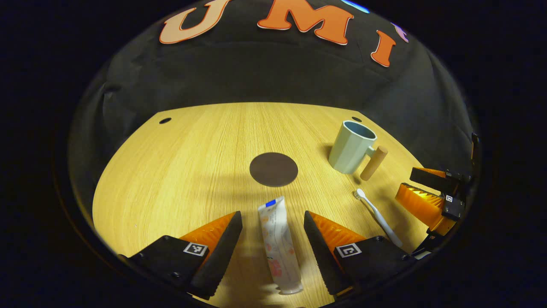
the point at (285, 132) distance to camera:
346 mm
lens-to-point at (280, 162) distance:
258 mm
depth at the point at (290, 167):
251 mm
the point at (348, 103) distance from lens:
551 mm
